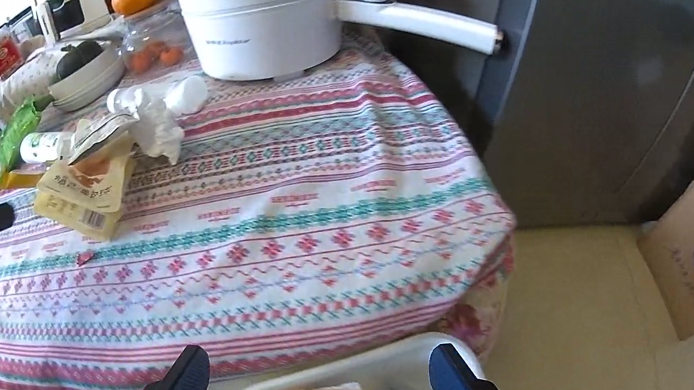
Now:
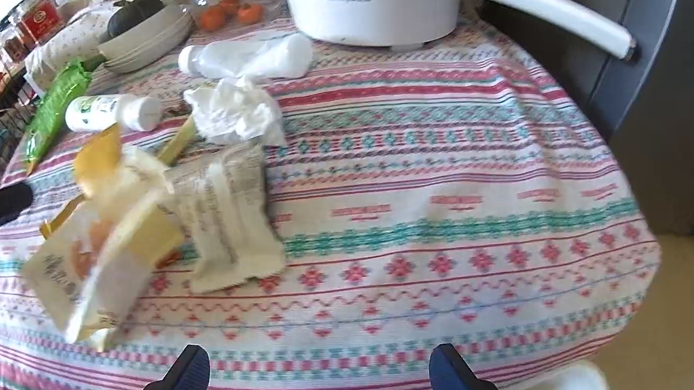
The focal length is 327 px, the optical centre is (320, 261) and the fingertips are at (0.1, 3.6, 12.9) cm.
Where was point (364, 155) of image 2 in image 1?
[229, 171]
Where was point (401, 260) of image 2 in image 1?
[238, 247]
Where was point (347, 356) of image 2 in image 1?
[194, 320]
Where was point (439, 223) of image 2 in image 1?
[274, 217]
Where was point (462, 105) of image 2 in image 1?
[322, 120]
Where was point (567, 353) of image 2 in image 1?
[393, 318]
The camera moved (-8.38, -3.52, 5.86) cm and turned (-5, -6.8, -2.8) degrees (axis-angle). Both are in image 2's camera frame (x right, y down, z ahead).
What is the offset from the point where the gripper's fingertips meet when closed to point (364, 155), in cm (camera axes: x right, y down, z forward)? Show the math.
Same point in image 1: (229, 171)
Lens distortion: too large to triangulate
Depth by eye ≈ 24.5 cm
Right of the camera ≈ 3.5 cm
Down from the camera ≈ -8.3 cm
From the fingertips = (right, down, depth) - fingertips = (3.5, -8.3, 24.5) - (0.1, 3.6, 12.9) = (3.4, -11.9, 11.6) cm
Is that point where the fingertips would close? no
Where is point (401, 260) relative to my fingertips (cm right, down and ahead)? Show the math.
Same point in image 1: (238, 247)
Lens distortion: small
Without the rotation = (238, 247) rotated by (5, 6.8, 2.8) degrees = (279, 216)
Parallax in x = 279 - 401 = -122 px
Pixels from centre = 279 - 320 = -41 px
Depth = (focal length * move right - pixels from centre * move ahead) / parallax = (327 * (-8.38) - (-41) * 5.86) / (-122) = (-2740.26 - (-240.26)) / (-122) = -2500 / (-122) = 20.5 cm
Right of the camera = (x - centre x) * depth / focal length = (401 - 320) * 20.5 / 327 = 5.1 cm
Down from the camera = (y - centre y) * depth / focal length = (260 - 261) * 20.5 / 327 = -0.1 cm
From the fingertips = (right, down, depth) - fingertips = (5.1, -0.1, 20.5) - (0.1, 3.6, 12.9) = (5.0, -3.7, 7.6) cm
Is that point where the fingertips would close? no
